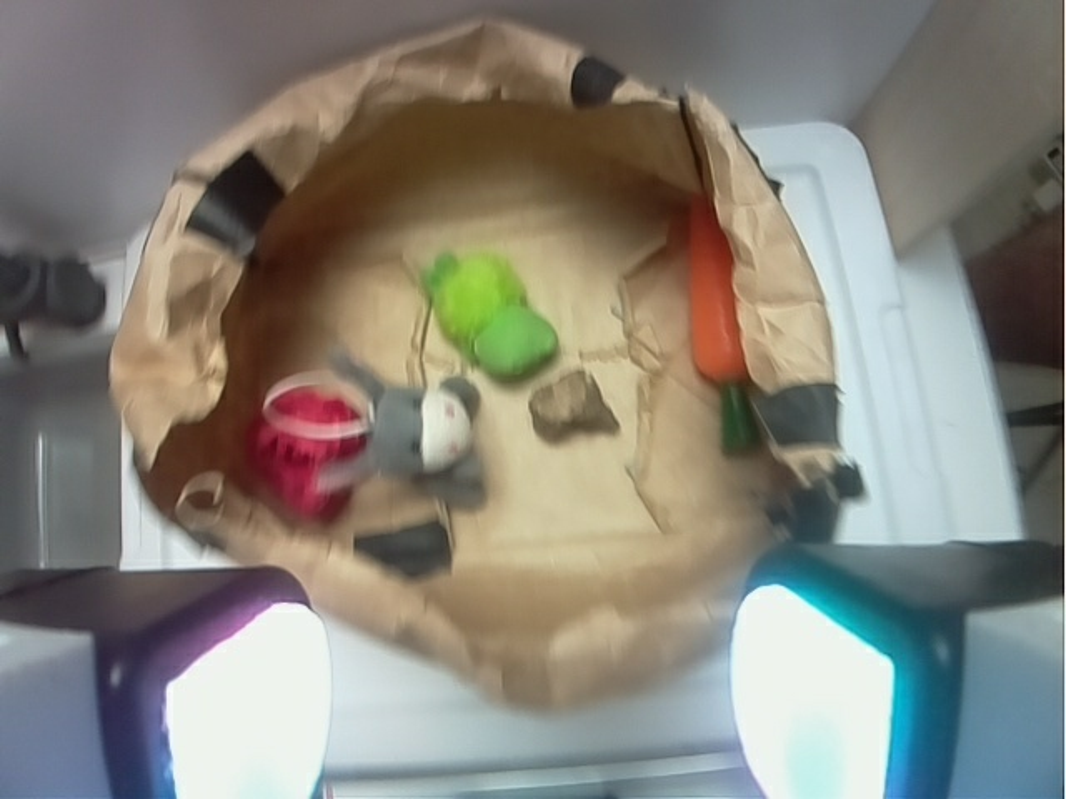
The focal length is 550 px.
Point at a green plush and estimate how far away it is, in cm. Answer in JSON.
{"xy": [475, 292], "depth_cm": 25.9}
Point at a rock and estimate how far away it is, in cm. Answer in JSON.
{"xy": [568, 406], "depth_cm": 25.1}
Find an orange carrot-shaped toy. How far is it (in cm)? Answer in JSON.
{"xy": [717, 328], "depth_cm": 24.4}
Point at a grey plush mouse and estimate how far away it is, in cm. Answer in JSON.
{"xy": [420, 441], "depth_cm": 21.9}
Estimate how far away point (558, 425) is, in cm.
26.1
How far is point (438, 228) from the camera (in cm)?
28.8
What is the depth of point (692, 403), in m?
0.262
